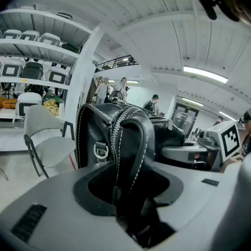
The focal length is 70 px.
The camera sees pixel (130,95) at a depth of 459 centimetres.
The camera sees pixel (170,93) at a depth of 347 centimetres.
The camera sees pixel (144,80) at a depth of 401 centimetres.
